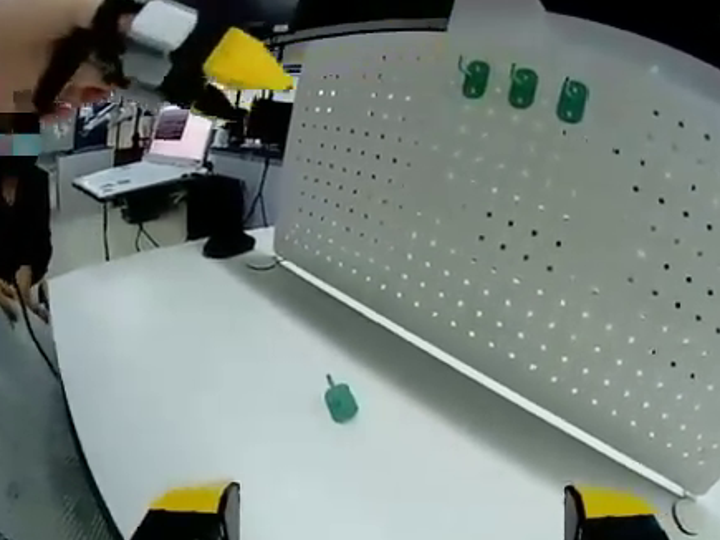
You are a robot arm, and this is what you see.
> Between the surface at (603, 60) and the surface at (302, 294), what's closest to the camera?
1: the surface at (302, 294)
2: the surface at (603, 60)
2: the surface at (603, 60)
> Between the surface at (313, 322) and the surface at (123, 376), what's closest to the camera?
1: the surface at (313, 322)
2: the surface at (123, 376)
2: the surface at (123, 376)
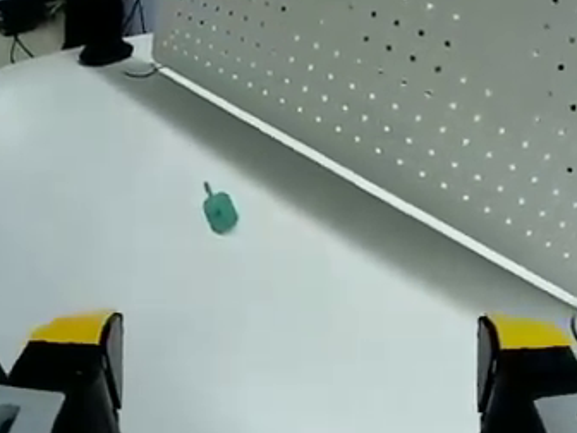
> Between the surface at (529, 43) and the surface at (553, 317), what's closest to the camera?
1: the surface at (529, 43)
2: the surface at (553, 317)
1: the surface at (529, 43)
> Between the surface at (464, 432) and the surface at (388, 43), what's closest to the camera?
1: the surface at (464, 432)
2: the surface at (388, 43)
1: the surface at (464, 432)
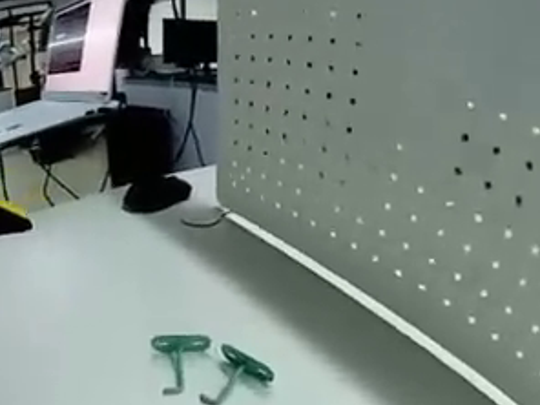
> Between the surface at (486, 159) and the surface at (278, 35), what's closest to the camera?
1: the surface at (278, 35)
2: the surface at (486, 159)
2: the surface at (486, 159)
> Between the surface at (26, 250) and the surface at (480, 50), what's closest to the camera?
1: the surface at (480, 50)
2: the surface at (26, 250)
1: the surface at (480, 50)
